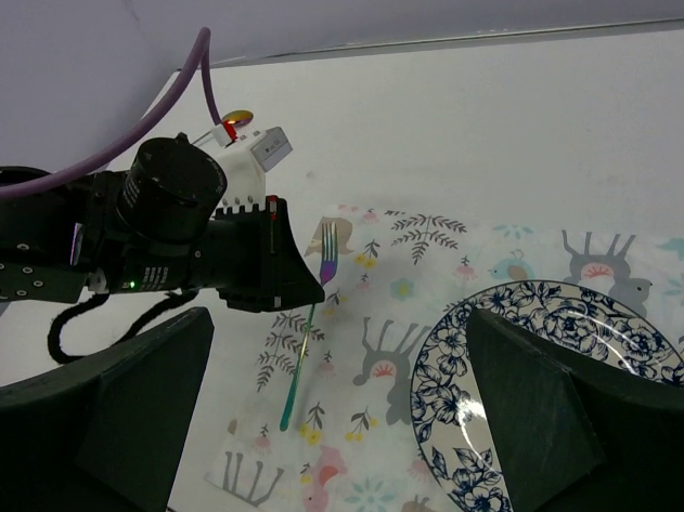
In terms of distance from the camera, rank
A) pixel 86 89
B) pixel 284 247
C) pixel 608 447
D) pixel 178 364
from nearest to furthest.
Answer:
pixel 608 447 < pixel 178 364 < pixel 284 247 < pixel 86 89

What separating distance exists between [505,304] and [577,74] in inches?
13.18

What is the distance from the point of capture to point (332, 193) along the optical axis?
578 millimetres

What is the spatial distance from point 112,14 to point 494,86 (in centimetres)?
75.4

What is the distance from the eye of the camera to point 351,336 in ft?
1.501

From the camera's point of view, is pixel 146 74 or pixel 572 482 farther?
pixel 146 74

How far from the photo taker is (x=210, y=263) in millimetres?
324

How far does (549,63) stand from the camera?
0.562 meters

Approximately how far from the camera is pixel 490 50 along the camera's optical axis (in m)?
0.615

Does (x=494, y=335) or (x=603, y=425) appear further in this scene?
(x=494, y=335)

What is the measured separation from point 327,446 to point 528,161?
380 mm

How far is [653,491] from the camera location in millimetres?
62

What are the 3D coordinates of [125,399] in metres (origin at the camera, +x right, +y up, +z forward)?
(-0.047, -0.031, 0.091)

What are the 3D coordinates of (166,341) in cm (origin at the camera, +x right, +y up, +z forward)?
(-4.6, -2.2, 11.1)

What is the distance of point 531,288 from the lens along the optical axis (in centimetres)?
39.9

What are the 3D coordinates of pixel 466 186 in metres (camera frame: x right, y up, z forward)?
(0.147, 0.082, 0.505)

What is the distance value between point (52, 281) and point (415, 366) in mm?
295

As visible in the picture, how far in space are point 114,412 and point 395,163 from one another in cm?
51.6

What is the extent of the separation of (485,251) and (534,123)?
18.9 cm

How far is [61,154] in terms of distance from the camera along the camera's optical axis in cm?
79.1

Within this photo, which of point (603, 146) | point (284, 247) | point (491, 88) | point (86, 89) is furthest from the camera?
point (86, 89)

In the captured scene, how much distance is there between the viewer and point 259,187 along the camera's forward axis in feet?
1.155

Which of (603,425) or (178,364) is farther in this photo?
(178,364)
